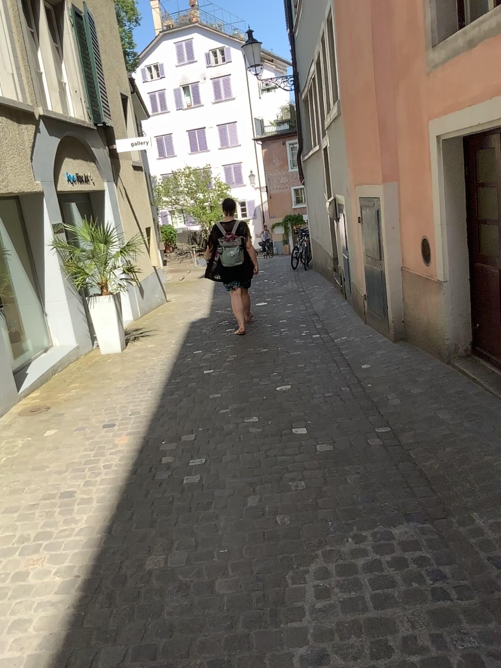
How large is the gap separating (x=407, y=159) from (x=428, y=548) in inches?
124

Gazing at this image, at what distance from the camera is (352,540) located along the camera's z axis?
2330mm

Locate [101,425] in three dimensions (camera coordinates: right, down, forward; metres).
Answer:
(-1.09, 0.68, 4.05)

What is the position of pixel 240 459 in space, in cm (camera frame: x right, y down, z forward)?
(-7, 74, 323)

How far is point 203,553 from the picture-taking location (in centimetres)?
236

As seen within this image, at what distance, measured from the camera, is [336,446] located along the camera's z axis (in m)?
3.27

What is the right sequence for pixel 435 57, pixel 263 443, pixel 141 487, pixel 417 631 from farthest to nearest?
pixel 435 57, pixel 263 443, pixel 141 487, pixel 417 631

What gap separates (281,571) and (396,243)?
3.44m

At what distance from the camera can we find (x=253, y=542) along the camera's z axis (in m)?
2.39

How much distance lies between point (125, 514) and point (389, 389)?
7.15 feet

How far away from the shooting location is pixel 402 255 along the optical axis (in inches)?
191

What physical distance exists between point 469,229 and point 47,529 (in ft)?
10.9

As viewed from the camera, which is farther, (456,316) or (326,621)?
(456,316)

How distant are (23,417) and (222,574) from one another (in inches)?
114

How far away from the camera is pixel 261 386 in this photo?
4.53 metres

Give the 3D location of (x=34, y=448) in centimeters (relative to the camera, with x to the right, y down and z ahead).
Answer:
(-148, 79, 378)

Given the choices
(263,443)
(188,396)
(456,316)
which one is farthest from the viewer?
(188,396)

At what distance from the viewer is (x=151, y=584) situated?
2193mm

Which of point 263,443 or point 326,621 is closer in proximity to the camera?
point 326,621

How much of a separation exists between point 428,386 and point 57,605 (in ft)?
9.24

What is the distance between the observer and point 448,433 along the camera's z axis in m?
3.18

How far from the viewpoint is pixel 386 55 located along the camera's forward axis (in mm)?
4629
